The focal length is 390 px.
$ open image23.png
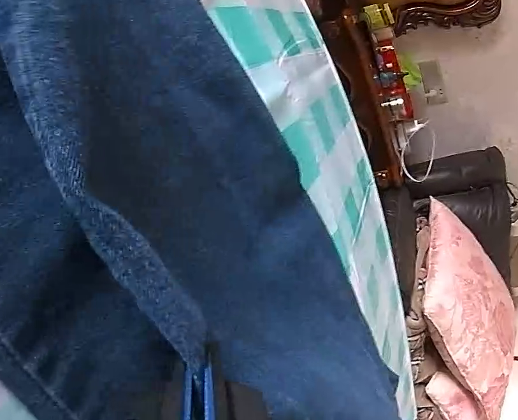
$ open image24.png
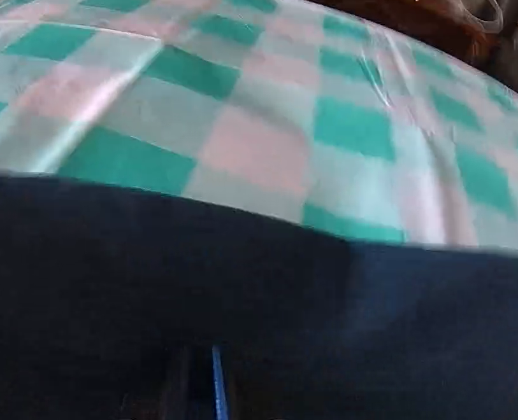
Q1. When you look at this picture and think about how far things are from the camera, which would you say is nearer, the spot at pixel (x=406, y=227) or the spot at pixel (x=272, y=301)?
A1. spot at pixel (x=272, y=301)

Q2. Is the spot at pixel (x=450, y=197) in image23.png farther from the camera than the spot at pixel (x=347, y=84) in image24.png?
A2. Yes

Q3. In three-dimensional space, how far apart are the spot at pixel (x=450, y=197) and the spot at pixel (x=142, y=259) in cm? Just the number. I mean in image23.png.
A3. 140.5

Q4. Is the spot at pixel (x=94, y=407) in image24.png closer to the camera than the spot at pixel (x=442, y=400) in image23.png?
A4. Yes

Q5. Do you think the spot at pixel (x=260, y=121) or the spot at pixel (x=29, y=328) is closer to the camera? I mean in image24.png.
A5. spot at pixel (x=29, y=328)

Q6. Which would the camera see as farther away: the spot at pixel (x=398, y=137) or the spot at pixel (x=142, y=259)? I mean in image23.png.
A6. spot at pixel (x=398, y=137)

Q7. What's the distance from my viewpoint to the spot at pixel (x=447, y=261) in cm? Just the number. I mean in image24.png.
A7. 17.5

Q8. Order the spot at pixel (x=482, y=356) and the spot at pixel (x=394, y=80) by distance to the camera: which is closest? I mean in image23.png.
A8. spot at pixel (x=482, y=356)

